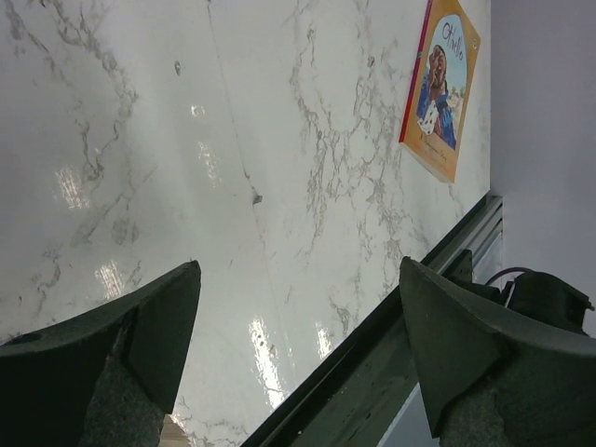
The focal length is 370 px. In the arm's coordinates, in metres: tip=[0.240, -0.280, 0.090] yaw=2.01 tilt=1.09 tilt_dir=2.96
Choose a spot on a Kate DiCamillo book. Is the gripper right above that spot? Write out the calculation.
Kate DiCamillo book: pixel (450, 41)
Spot straight below the gripper: (193, 251)
Offset right in the image ≈ 0.326 m
Offset up in the image ≈ 0.209 m
Image right, in the arm's axes = (cos(yaw), sin(yaw)) = (cos(2.01), sin(2.01)) = (-0.425, 0.905)
Image up, in the arm's axes = (-sin(yaw), cos(yaw)) = (-0.905, -0.425)
Move = offset right · image right + offset up · image up = 0.326 · (-0.425, 0.905) + 0.209 · (-0.905, -0.425) = (-0.328, 0.206) m
Goal = tip + move = (0.240, -0.280) + (-0.328, 0.206) = (-0.088, -0.074) m
Length of the move = √((-0.328)² + 0.206²) = 0.387 m
Lined up (within 0.02 m)? 0.387 ≥ 0.02, so no
